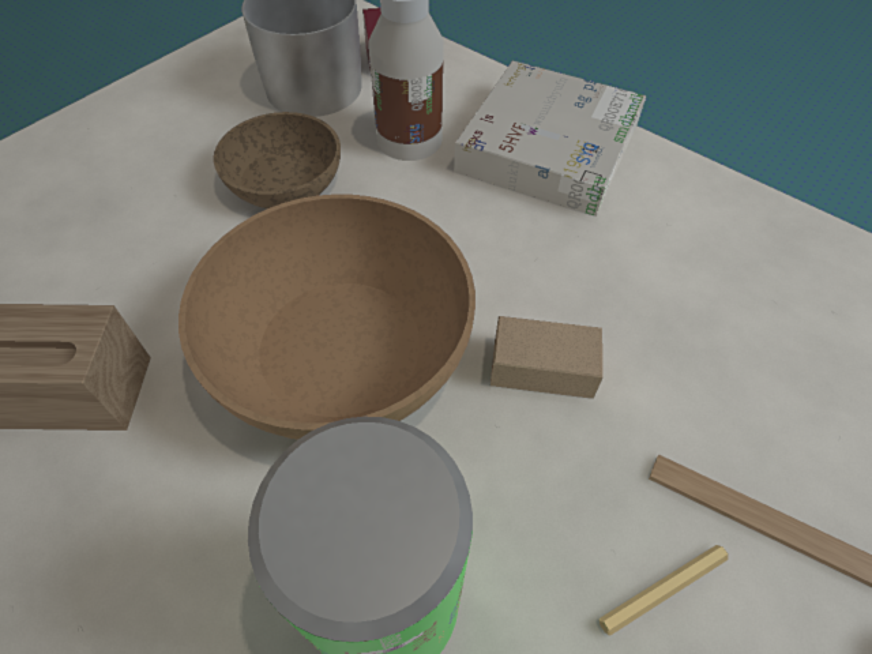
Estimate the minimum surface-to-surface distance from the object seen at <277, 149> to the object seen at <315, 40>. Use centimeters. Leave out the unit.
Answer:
2.7
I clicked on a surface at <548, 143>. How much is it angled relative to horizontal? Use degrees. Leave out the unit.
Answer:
0
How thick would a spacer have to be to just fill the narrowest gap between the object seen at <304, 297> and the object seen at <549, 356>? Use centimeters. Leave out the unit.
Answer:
1.7
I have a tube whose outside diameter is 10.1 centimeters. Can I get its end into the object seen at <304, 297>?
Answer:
yes
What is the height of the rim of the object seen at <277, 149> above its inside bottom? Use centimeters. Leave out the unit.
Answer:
2.3
